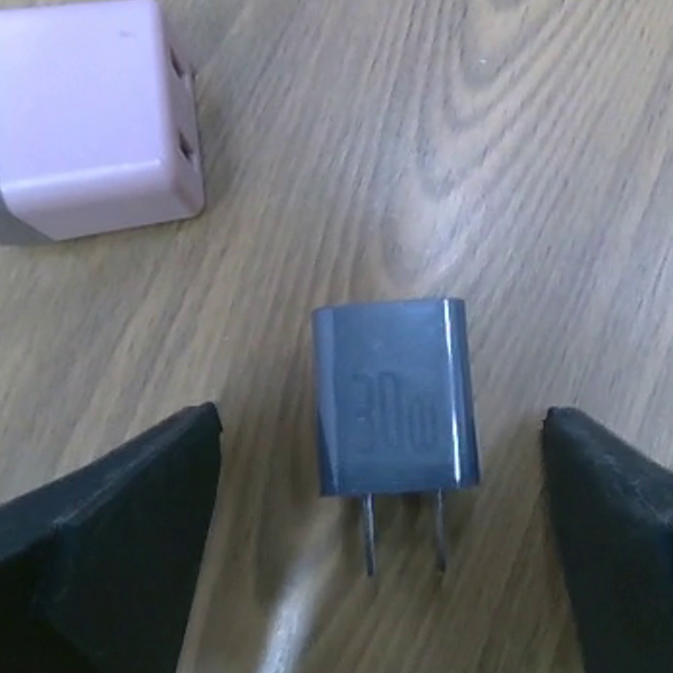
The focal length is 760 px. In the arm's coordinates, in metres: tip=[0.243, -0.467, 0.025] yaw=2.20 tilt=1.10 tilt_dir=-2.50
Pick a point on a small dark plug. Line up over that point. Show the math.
Small dark plug: at (393, 395)
Where the gripper would land: (382, 419)
Error right in the picture ≈ 0.003 m
Error up in the picture ≈ 0.001 m
Picture right, in the arm's axes = (cos(yaw), sin(yaw)) = (cos(2.20), sin(2.20)) = (-0.589, 0.808)
Picture up, in the arm's axes = (-sin(yaw), cos(yaw)) = (-0.808, -0.589)
Move = error right × picture right + error up × picture up = 0.003 × (-0.589, 0.808) + 0.001 × (-0.808, -0.589) = (-0.003, 0.002) m
New position = tip + move = (0.243, -0.467) + (-0.003, 0.002) = (0.240, -0.465) m
Distance to move = √((-0.003)² + 0.002²) = 0.004 m
Already lined up (within 0.02 m)? 0.004 < 0.02, so yes
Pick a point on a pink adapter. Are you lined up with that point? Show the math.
Pink adapter: at (76, 115)
Where the gripper would land: (382, 419)
Error right in the picture ≈ -0.055 m
Error up in the picture ≈ 0.054 m
Picture right, in the arm's axes = (cos(yaw), sin(yaw)) = (cos(2.20), sin(2.20)) = (-0.589, 0.808)
Picture up, in the arm's axes = (-sin(yaw), cos(yaw)) = (-0.808, -0.589)
Move = error right × picture right + error up × picture up = -0.055 × (-0.589, 0.808) + 0.054 × (-0.808, -0.589) = (-0.011, -0.076) m
New position = tip + move = (0.243, -0.467) + (-0.011, -0.076) = (0.232, -0.543) m
Distance to move = √((-0.011)² + (-0.076)²) = 0.077 m
Lined up (within 0.02 m)? 0.077 ≥ 0.02, so no
